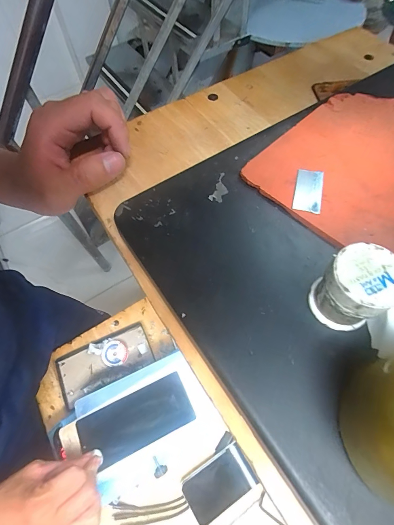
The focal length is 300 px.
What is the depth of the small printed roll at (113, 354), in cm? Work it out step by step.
Edge pixels: (100, 354), (128, 354)
Real size: about 5.4 cm
Size in pixels = 128 - 100 = 28 px
Distance = focal length * real size / size in pixels = 300 * 5.4 / 28 = 57.9 cm
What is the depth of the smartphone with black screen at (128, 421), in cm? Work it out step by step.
Edge pixels: (81, 450), (188, 396)
Real size: about 16.2 cm
Size in pixels = sqrt((188 - 81)^2 + (450 - 396)^2) = 120 px
Distance = focal length * real size / size in pixels = 300 * 16.2 / 120 = 40.5 cm
